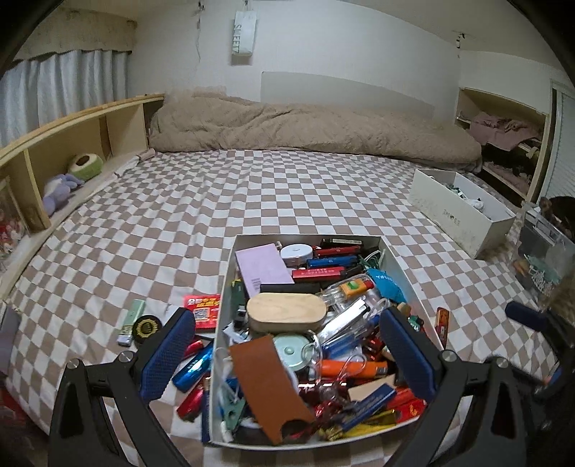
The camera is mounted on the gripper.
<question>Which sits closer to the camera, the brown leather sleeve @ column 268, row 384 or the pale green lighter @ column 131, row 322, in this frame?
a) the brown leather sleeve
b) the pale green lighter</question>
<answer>a)</answer>
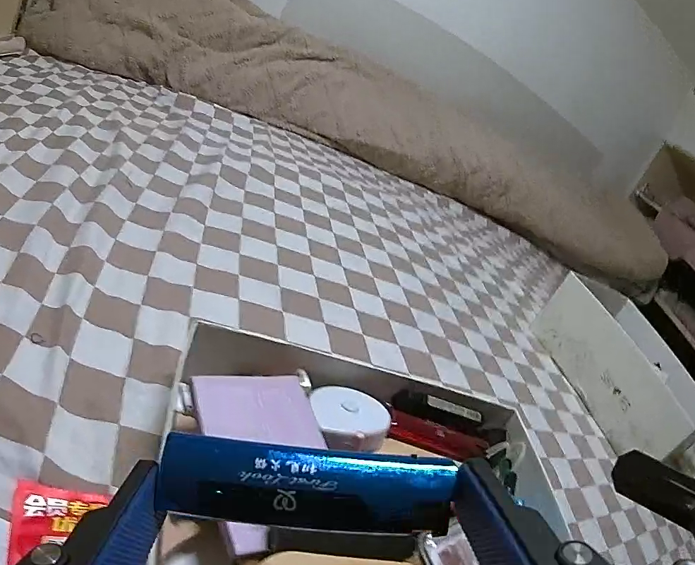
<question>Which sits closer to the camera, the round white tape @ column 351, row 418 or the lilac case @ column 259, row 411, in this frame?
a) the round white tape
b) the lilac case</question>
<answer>b)</answer>
